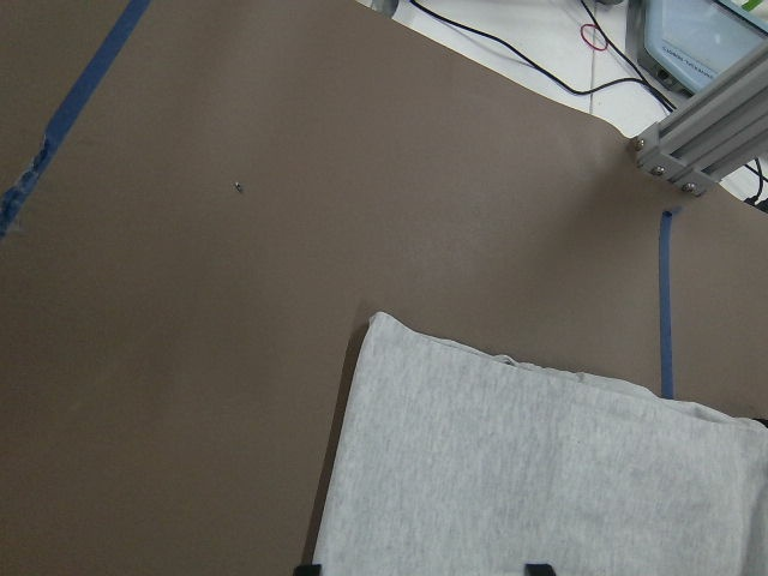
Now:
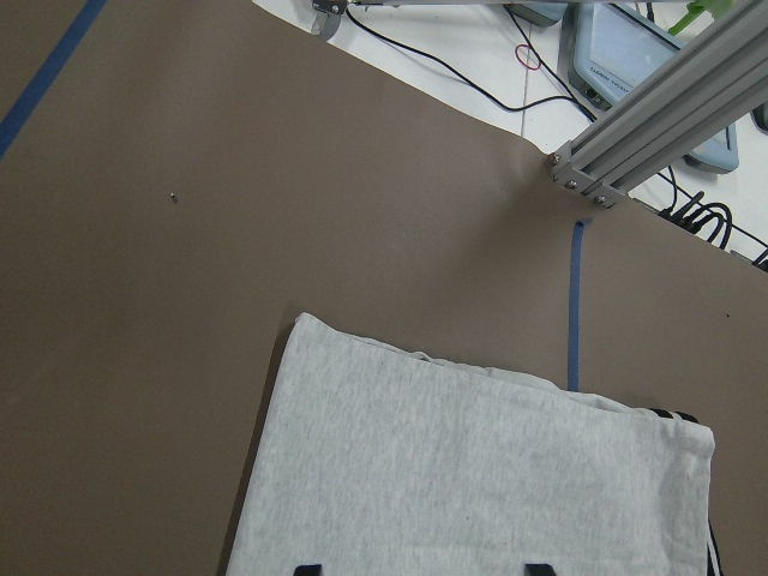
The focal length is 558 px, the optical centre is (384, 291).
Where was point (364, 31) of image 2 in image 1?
[422, 12]
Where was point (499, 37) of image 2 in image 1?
[563, 17]
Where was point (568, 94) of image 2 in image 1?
[638, 75]
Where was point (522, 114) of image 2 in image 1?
[590, 98]
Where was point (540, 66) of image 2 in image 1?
[607, 47]
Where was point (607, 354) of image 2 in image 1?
[705, 357]
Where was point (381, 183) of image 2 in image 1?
[455, 169]
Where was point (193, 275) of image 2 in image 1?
[261, 270]
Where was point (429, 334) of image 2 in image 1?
[513, 335]
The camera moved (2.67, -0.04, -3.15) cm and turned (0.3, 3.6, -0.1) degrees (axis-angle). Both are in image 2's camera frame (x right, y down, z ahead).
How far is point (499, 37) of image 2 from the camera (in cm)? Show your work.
In image 1: (563, 17)
Lens distortion: small
With the camera's turn undone = (563, 17) rotated by (-0.3, -3.6, 0.1) degrees = (525, 26)
Parallax in x = 525 - 499 = 26 px
Pixels from centre = 525 - 384 = 141 px
Depth = (focal length * move right - pixels from centre * move ahead) / parallax = (558 * 2.67 - 141 * (-3.15)) / 26 = (1489.86 - (-444.15)) / 26 = 1934.01 / 26 = 74.4 cm
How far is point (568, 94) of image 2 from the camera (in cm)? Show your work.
In image 1: (638, 75)
Lens distortion: small
With the camera's turn undone = (638, 75) rotated by (-0.3, -3.6, 0.1) degrees = (597, 84)
Parallax in x = 597 - 568 = 29 px
Pixels from centre = 597 - 384 = 213 px
Depth = (focal length * move right - pixels from centre * move ahead) / parallax = (558 * 2.67 - 213 * (-3.15)) / 29 = (1489.86 - (-670.95)) / 29 = 2160.81 / 29 = 74.5 cm
